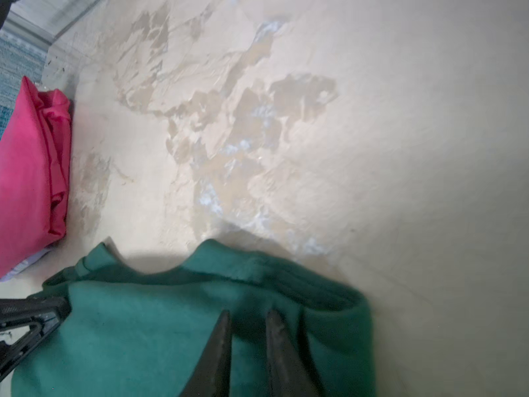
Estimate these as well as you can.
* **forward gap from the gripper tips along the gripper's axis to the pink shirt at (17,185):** 0.198 meters
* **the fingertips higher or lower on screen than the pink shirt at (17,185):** lower
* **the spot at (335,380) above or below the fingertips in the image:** below
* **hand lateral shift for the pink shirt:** left 0.291 meters
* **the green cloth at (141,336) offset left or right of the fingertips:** left 0.066 meters
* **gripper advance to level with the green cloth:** 0.026 meters
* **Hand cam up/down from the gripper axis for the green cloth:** down
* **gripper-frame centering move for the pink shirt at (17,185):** left 0.291 meters / down 0.027 meters
